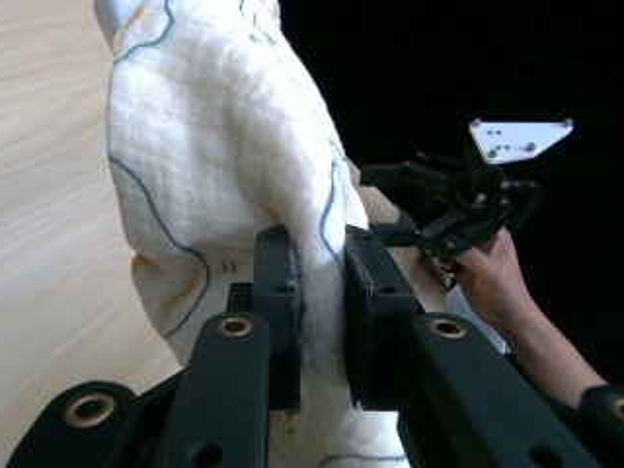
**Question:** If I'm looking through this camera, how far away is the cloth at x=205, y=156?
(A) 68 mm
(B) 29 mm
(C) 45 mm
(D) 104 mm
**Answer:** (D) 104 mm

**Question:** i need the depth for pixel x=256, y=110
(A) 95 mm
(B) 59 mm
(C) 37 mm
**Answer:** (A) 95 mm

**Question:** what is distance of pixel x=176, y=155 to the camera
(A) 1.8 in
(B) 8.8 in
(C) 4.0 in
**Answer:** (C) 4.0 in

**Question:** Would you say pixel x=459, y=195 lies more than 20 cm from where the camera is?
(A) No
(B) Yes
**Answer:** (B) Yes

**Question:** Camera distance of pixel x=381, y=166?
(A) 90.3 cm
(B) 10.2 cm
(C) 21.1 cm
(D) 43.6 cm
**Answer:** (D) 43.6 cm

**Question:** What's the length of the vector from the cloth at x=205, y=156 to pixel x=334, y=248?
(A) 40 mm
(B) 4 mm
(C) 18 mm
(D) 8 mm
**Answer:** (A) 40 mm

